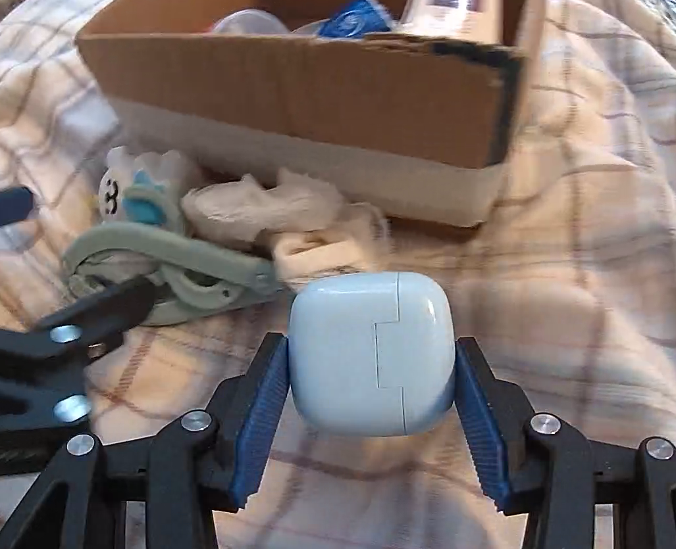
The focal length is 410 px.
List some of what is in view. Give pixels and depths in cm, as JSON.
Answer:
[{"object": "pale-blue case", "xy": [371, 358], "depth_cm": 10.8}]

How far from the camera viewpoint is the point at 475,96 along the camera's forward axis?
10.8cm

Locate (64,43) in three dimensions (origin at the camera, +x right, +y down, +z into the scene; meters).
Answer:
(-0.265, -0.206, 0.270)

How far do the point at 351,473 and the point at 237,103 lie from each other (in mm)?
149

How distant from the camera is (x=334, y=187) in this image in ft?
0.545

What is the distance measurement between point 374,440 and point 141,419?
10.3cm

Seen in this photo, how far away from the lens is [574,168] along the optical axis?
180 mm

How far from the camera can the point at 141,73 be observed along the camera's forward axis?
0.155 m

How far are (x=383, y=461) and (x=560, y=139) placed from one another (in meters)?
0.194

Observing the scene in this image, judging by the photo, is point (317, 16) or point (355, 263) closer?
point (355, 263)

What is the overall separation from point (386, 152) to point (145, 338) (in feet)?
0.464

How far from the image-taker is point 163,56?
0.140 metres

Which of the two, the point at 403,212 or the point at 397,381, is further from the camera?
the point at 403,212

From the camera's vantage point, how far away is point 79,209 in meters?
0.210

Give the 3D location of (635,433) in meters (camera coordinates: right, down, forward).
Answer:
(0.098, 0.057, 0.102)

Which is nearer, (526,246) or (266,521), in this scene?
(266,521)

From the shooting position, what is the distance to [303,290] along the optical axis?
11.9 cm

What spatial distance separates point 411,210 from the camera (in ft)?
0.575
